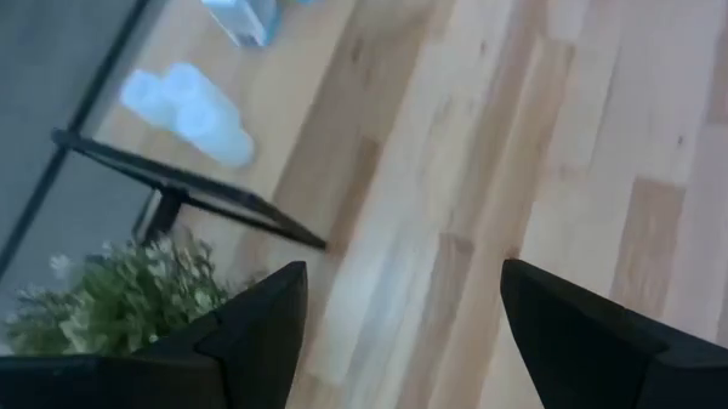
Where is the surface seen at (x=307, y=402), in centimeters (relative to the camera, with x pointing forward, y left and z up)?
(39.4, 5.7, -20.0)

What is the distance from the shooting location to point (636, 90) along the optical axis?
0.422 m

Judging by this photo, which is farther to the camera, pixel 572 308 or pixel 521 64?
pixel 521 64

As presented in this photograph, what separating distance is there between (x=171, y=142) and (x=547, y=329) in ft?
1.117

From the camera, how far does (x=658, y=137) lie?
0.403 metres

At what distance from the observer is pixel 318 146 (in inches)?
18.86

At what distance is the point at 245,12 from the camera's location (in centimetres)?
31.3

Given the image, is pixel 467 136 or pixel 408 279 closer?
pixel 408 279

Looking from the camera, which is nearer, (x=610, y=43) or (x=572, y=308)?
(x=572, y=308)

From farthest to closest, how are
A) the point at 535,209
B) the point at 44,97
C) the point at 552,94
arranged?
the point at 44,97
the point at 552,94
the point at 535,209

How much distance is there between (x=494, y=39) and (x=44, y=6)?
214.1cm

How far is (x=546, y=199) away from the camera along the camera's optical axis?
407 mm

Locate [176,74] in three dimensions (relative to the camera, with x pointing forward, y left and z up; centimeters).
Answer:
(28.4, 13.5, 9.3)

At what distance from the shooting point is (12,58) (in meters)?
1.688

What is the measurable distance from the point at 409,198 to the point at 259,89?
7.64 inches

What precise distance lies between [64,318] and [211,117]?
0.163 metres

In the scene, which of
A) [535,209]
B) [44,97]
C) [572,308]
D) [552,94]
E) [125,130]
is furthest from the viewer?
[44,97]

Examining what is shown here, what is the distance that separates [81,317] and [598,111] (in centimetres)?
50.0

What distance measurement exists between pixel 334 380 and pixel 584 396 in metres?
0.360

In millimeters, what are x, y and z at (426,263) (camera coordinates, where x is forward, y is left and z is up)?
(412, -66, -62)

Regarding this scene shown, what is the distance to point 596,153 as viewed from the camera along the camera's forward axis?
0.411 metres

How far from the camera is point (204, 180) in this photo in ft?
0.942

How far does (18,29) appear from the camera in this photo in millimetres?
1741
